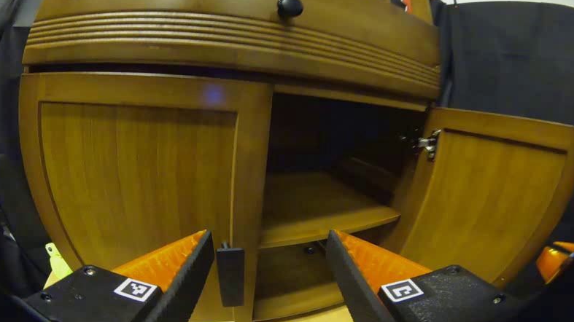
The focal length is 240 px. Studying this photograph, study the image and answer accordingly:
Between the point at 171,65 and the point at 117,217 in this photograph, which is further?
the point at 117,217

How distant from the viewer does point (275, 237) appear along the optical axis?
0.993 ft

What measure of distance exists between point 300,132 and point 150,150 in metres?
0.428

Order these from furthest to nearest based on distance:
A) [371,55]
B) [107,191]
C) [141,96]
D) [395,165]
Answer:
[395,165], [371,55], [107,191], [141,96]

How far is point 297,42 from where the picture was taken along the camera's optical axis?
197 mm

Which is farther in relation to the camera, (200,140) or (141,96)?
(200,140)

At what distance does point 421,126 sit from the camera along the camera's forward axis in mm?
322

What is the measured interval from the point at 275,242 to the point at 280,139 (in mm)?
339

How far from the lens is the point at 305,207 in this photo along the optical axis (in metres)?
0.405

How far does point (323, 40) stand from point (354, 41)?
0.042 metres

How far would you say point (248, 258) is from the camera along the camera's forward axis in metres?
0.298

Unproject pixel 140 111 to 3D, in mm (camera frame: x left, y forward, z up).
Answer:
(136, 181, 47)

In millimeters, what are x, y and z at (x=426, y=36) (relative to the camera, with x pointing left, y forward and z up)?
(-216, 256, 198)

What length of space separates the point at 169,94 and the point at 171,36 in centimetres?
6.0

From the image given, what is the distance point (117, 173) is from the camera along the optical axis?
0.196 meters

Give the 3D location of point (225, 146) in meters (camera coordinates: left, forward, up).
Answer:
(0.062, 0.229, 0.016)

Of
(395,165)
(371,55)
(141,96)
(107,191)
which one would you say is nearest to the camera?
(141,96)

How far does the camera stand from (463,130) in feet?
0.823

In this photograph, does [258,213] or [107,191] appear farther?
[258,213]

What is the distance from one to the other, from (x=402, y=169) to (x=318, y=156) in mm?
288

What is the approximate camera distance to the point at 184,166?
22.2 cm

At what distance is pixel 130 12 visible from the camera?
13.0cm

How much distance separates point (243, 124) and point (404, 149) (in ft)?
0.930
